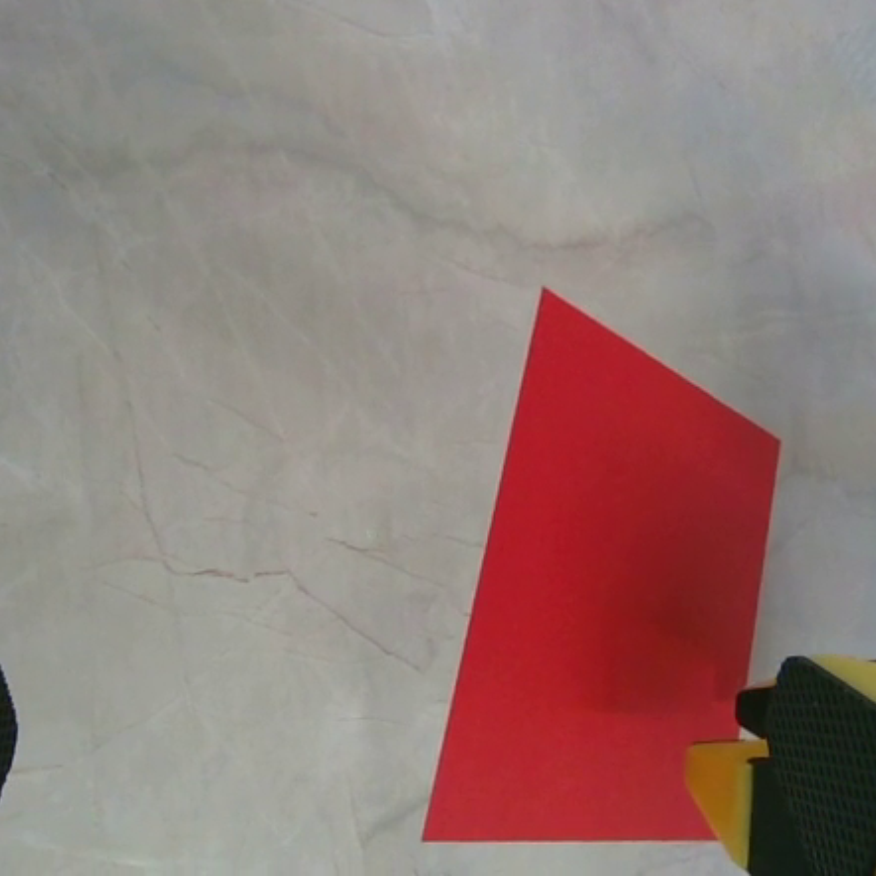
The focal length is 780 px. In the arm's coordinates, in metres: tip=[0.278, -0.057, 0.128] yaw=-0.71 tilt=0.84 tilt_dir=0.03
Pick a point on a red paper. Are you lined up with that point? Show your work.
Red paper: at (611, 637)
Where the gripper would land if lowered straight down: (75, 583)
Error right in the picture ≈ 0.205 m
Error up in the picture ≈ -0.043 m
Picture right, in the arm's axes = (cos(yaw), sin(yaw)) = (cos(-0.71), sin(-0.71)) = (0.758, -0.652)
Picture up, in the arm's axes = (-sin(yaw), cos(yaw)) = (0.652, 0.758)
Move = error right × picture right + error up × picture up = 0.205 × (0.758, -0.652) + (-0.043) × (0.652, 0.758) = (0.127, -0.166) m
Target = tip + move = (0.278, -0.057) + (0.127, -0.166) = (0.405, -0.223) m
Distance to move = √(0.127² + (-0.166)²) = 0.209 m
Lined up (within 0.02 m)? 0.209 ≥ 0.02, so no
